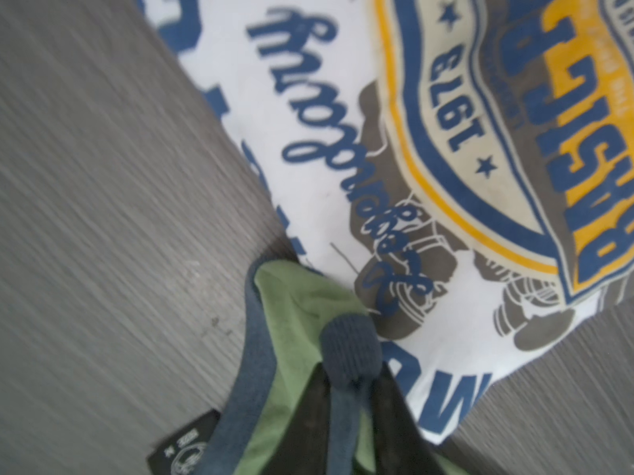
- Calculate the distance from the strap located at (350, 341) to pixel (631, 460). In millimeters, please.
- 221 mm
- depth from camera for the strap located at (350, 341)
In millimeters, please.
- 80 mm
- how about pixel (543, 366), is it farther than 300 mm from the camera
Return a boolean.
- false
